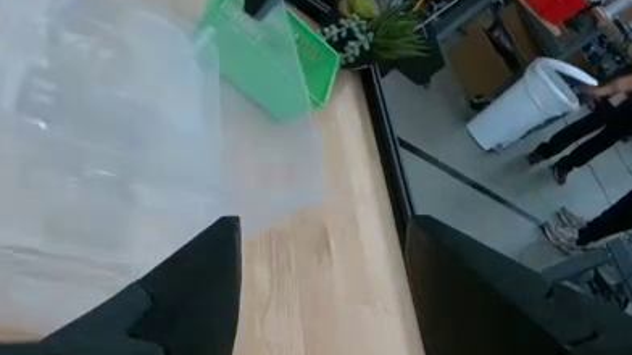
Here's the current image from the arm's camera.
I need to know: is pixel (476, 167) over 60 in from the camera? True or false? true
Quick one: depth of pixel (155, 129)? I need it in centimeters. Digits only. 40.8
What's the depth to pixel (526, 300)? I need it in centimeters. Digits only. 7.2
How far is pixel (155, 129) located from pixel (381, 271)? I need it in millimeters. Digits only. 263
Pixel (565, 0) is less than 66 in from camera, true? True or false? false
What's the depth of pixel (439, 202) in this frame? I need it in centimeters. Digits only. 250.1
